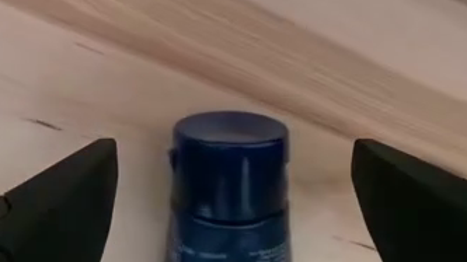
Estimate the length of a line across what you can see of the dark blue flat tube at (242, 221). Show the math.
Actual size ~ 2.8 cm
Opposite edges: (170, 221), (288, 221)
Size in pixels = 288 - 170 = 118 px
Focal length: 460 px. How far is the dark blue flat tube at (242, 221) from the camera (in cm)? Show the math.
Depth = focal length * actual size / size in pixels = 460 * 2.8 / 118 = 10.9 cm
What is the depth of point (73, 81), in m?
0.122
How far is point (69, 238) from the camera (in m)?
0.077
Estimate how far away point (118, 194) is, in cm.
12.6
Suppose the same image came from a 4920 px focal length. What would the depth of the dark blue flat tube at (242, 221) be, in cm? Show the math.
Depth = focal length * actual size / size in pixels = 4920 * 2.8 / 118 = 116.7 cm
